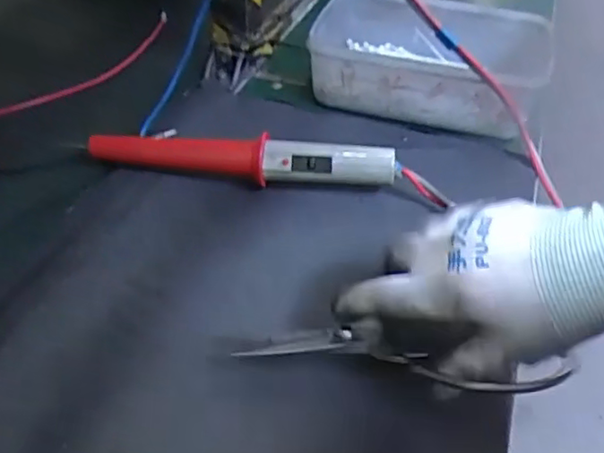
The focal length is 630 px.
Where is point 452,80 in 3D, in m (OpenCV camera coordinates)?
(0.137, -0.134, 0.580)

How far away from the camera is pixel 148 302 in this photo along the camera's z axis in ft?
1.44

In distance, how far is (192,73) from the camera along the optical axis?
0.69 metres

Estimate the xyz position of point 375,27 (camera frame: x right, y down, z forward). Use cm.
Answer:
(8.6, -23.2, 73.7)

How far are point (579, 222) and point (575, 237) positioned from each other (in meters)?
0.01

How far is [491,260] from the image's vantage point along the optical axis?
1.021 ft

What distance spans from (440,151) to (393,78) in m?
0.08

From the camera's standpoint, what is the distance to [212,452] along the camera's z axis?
1.153ft

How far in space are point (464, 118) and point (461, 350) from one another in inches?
12.67

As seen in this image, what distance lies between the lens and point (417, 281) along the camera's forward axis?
1.103 ft

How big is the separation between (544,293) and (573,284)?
0.01 m

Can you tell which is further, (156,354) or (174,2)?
(174,2)

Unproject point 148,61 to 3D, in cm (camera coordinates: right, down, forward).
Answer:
(-19.3, -20.7, 79.5)

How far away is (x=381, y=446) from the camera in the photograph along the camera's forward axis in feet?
1.15

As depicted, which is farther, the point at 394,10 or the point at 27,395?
the point at 394,10

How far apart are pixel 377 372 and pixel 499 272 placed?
103mm

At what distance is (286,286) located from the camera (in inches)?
17.77

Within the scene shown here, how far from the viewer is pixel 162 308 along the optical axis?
43.3 centimetres

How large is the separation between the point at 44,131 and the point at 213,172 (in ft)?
0.56

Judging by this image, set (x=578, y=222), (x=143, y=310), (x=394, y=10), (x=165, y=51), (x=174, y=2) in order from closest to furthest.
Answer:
(x=578, y=222) < (x=143, y=310) < (x=394, y=10) < (x=165, y=51) < (x=174, y=2)

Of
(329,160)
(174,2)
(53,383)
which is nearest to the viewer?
(53,383)

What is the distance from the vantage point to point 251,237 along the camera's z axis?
19.17 inches
